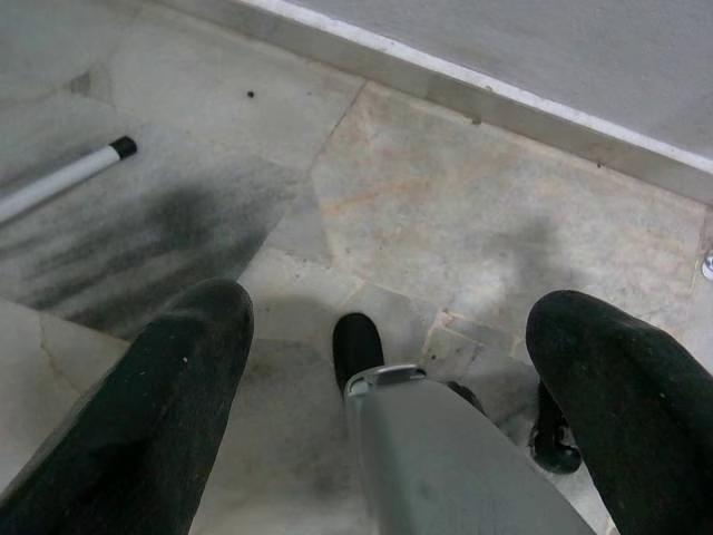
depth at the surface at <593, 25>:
45.2 centimeters
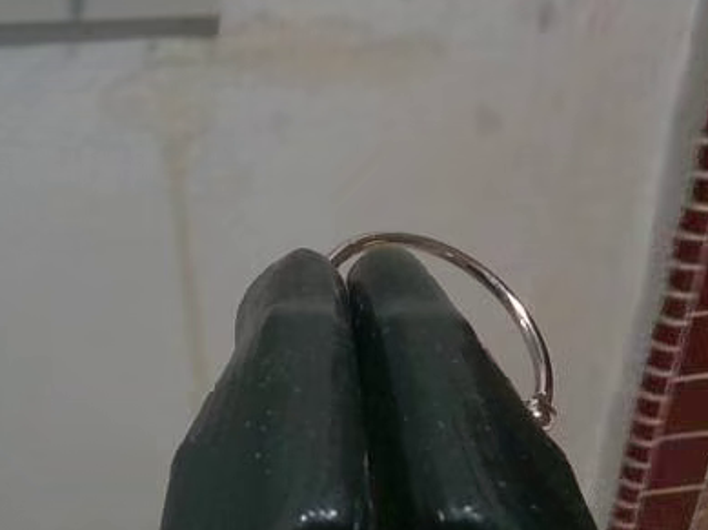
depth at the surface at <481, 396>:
6.8 centimeters
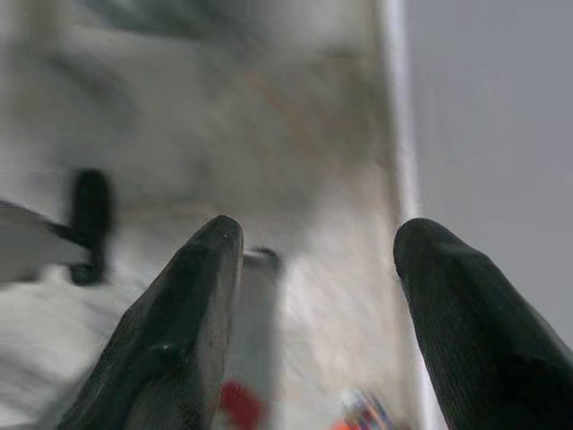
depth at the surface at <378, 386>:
64.8 centimeters
